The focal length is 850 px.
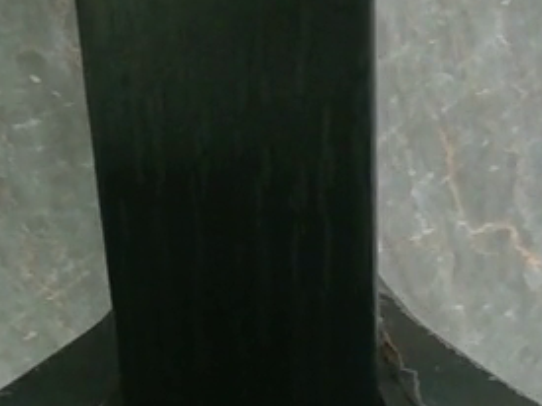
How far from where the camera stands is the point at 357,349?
0.093 metres

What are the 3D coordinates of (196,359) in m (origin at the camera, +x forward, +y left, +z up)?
(0.094, 0.008, -0.017)

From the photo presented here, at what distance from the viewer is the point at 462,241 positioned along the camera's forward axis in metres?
0.542

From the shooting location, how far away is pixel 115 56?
0.085 m

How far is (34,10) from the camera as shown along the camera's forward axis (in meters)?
0.359

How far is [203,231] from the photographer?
91 mm

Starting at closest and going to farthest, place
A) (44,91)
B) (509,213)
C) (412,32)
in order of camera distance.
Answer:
(44,91), (412,32), (509,213)

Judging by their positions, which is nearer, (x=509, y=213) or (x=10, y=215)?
(x=10, y=215)

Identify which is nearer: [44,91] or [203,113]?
[203,113]

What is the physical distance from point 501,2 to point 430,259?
0.527 ft

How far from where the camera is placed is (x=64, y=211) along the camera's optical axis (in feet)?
1.283

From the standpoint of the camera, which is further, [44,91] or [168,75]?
[44,91]

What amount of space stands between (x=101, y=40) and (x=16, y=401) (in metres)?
0.036

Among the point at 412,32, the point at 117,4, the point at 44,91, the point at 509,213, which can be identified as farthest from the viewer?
the point at 509,213

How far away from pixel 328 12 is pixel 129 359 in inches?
1.64

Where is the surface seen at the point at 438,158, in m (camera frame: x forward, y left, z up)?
(0.510, -0.100, 0.027)

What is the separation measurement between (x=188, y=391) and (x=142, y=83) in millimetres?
34

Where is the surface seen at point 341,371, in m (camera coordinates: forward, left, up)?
(0.096, -0.008, -0.019)

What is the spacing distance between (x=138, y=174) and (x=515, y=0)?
0.463 meters

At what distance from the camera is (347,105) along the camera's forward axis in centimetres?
8.9

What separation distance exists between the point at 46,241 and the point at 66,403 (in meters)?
0.318

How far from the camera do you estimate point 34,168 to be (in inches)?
14.87

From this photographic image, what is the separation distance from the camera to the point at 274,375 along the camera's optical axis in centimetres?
9.5
